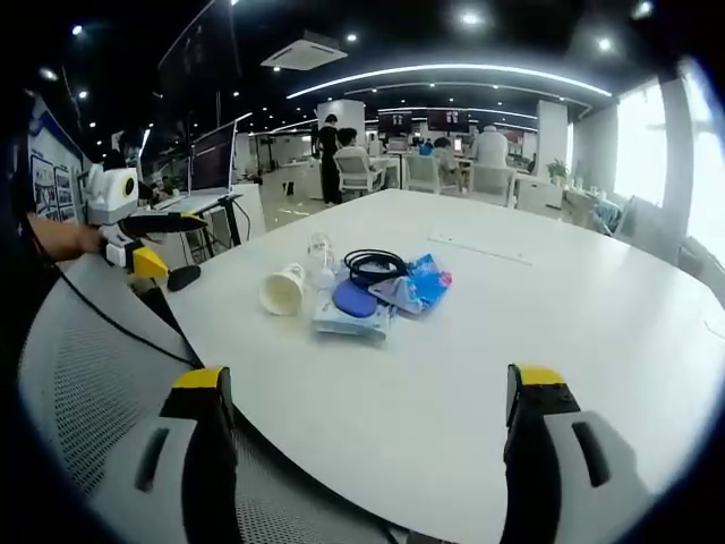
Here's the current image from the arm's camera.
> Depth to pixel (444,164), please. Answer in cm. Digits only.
219.7
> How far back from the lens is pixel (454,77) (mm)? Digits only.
3649
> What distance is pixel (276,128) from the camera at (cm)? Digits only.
499.2
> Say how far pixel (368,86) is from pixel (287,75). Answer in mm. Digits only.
2060
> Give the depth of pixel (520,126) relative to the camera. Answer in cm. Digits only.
405.0
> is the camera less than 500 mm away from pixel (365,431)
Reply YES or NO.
YES
